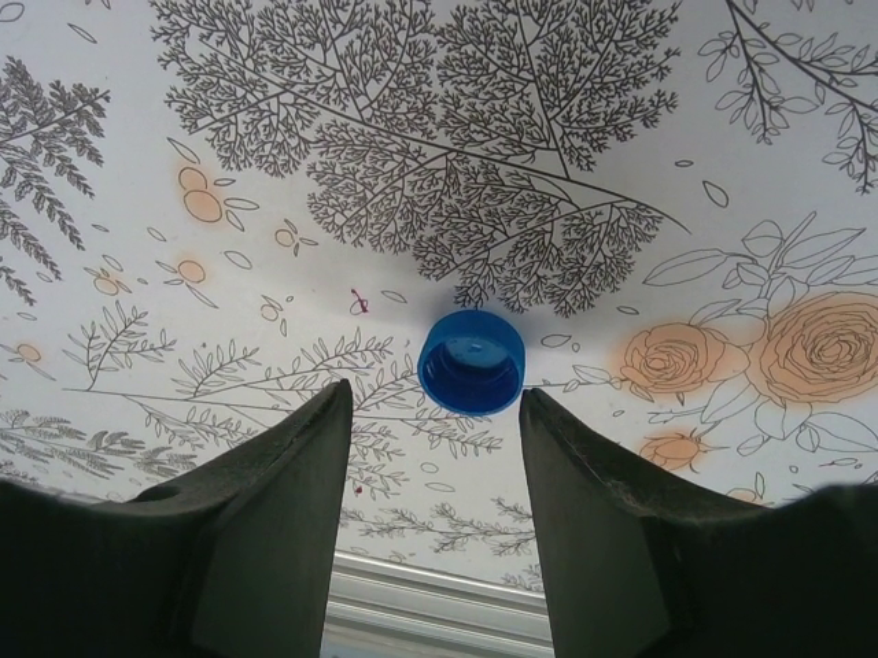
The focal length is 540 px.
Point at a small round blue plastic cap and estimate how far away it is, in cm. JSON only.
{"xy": [471, 363], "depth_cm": 16.7}
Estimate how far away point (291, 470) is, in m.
0.089
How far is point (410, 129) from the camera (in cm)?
13.1
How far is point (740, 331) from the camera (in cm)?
14.8
